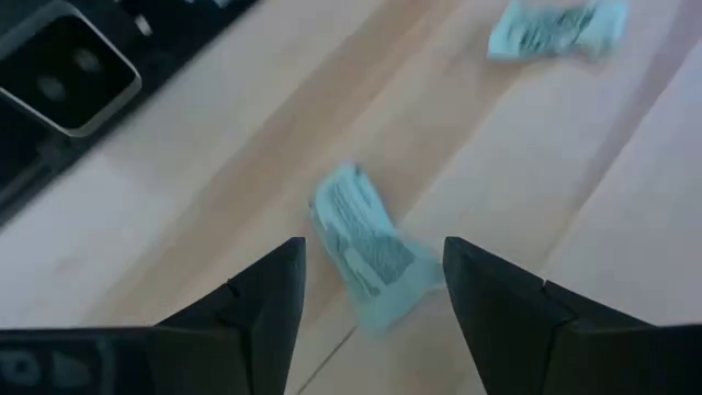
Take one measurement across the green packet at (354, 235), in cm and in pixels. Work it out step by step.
Actual size ~ 5.2 cm
Edge pixels: (317, 190), (412, 307)
Size in the image = sqrt((412 - 317)**2 + (307 - 190)**2) = 151 px
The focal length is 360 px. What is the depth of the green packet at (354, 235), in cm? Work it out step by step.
Distance = focal length * actual size / size in the image = 360 * 5.2 / 151 = 12.4 cm
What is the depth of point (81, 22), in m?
0.142
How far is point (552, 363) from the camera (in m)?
0.063
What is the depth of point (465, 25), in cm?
16.4
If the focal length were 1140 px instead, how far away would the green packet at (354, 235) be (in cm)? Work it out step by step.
Distance = focal length * actual size / size in the image = 1140 * 5.2 / 151 = 39.3 cm
